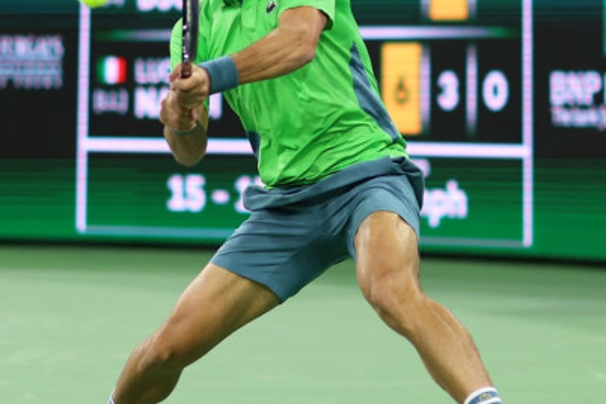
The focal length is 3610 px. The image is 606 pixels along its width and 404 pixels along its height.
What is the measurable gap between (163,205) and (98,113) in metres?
0.84

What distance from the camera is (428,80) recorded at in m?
23.5

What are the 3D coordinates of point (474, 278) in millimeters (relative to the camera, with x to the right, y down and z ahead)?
(1044, 464, 22013)

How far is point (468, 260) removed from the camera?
2390 centimetres

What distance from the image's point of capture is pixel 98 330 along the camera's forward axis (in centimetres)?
1741

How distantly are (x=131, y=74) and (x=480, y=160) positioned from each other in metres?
2.77

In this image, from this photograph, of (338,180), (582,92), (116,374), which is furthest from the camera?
(582,92)

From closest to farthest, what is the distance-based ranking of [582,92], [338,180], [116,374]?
[338,180] → [116,374] → [582,92]

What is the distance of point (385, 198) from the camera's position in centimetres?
1050

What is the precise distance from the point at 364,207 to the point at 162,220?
14.1 metres

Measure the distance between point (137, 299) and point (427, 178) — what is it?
4130 millimetres

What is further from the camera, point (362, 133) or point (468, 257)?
point (468, 257)

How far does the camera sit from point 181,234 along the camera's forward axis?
80.5 feet

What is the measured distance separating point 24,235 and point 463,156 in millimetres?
3551

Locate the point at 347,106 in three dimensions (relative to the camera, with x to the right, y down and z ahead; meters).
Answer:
(0.13, -0.29, 10.79)

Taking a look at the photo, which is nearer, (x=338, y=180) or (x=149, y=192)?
(x=338, y=180)

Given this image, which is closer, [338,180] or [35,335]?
[338,180]

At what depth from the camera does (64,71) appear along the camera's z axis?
25.1 m

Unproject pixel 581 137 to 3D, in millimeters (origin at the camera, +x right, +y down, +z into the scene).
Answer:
(1757, -405, 22777)

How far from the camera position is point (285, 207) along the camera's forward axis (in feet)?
35.7

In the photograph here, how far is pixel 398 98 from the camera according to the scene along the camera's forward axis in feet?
77.5

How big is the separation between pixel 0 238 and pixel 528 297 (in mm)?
6240

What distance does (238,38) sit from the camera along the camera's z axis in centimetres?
1088
